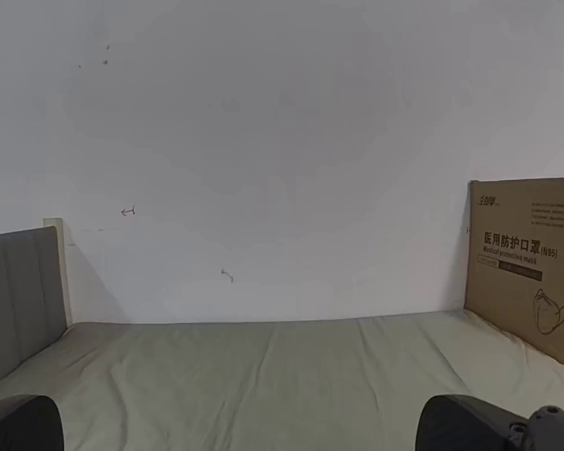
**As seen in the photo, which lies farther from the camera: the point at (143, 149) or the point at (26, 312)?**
The point at (143, 149) is the more distant one.

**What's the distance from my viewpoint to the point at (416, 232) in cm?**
119.7 centimetres or so.

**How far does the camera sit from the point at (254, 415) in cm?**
It's 58.0 centimetres away.

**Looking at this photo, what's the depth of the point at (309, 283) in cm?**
I'd say 115.6 centimetres.

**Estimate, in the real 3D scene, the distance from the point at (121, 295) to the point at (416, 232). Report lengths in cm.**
It comes to 107.6 centimetres.

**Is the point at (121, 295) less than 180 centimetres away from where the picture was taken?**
Yes.

